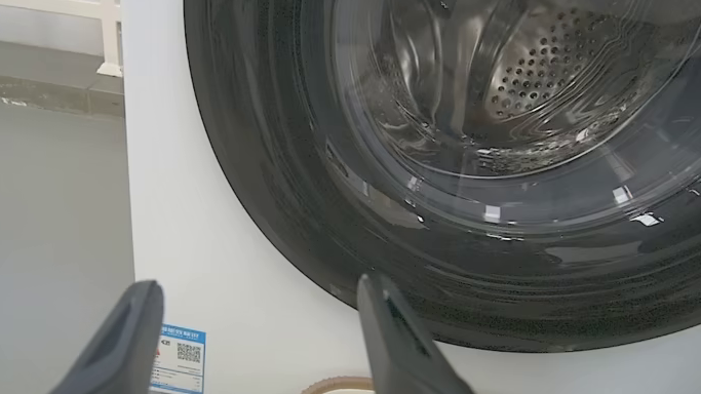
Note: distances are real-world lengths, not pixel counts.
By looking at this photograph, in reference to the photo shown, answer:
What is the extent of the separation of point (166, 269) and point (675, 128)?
413 mm

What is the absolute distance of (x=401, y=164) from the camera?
0.407 meters

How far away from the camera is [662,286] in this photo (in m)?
0.395

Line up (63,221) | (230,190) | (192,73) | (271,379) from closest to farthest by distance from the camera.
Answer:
1. (192,73)
2. (230,190)
3. (271,379)
4. (63,221)

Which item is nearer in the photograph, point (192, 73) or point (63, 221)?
point (192, 73)

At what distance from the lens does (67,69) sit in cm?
109.8

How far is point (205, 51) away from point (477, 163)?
227mm

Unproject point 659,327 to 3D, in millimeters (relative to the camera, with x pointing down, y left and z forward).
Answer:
(96, -225, 406)

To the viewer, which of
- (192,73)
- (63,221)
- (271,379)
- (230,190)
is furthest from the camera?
(63,221)

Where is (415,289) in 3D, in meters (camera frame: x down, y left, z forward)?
(0.072, -0.049, 0.411)

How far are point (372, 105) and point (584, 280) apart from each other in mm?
204

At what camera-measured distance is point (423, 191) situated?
1.370ft

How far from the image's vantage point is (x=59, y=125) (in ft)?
3.298

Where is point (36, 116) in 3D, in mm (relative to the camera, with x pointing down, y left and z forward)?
(-177, 682, 1025)

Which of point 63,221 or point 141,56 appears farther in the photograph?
point 63,221

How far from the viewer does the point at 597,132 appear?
409 mm

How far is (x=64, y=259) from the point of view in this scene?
693 mm

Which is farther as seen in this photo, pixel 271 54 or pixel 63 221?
pixel 63 221

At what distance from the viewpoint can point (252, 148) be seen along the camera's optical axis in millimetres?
351

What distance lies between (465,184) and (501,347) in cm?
13.3

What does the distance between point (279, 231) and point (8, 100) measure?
3.345 ft

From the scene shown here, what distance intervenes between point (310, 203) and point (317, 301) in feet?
0.372

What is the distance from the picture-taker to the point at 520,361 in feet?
1.621
